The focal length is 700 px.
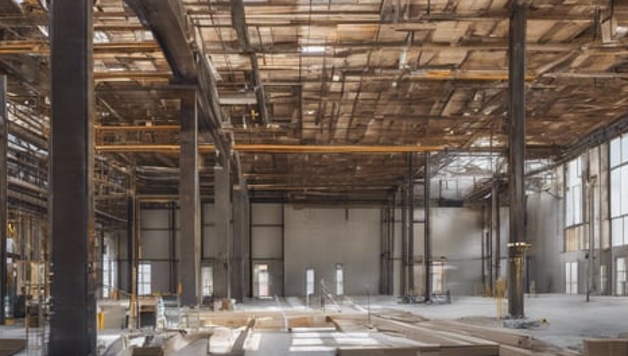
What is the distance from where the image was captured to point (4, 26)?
815 inches

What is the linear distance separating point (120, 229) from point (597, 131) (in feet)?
122

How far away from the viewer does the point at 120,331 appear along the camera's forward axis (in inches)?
782

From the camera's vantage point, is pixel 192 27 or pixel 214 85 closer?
pixel 192 27

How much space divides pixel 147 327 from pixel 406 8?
41.4 feet

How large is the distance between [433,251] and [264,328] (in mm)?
37116

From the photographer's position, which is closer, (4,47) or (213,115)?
(4,47)

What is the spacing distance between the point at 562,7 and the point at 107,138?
79.4ft

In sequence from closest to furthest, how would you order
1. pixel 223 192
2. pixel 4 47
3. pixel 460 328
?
pixel 460 328, pixel 4 47, pixel 223 192

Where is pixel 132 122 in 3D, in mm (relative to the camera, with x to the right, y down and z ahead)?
(-9045, -2793, 35557)

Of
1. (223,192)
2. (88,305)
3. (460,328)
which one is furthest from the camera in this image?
(223,192)

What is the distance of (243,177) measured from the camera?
47204 mm

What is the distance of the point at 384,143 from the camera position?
42884 millimetres

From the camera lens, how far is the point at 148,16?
17.7m

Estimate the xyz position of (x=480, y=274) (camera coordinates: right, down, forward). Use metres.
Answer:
(13.74, 7.95, 57.65)

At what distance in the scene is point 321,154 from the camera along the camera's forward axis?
4493 centimetres

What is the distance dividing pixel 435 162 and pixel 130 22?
2611cm

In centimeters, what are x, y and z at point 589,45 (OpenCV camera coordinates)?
(951, -458, 2401)

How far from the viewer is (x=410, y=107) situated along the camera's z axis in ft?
113

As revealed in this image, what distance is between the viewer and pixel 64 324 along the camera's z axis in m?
12.2

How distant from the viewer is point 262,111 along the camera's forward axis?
99.9 ft

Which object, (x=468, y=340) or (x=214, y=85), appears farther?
(x=214, y=85)

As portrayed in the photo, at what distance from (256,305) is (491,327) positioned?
71.4ft
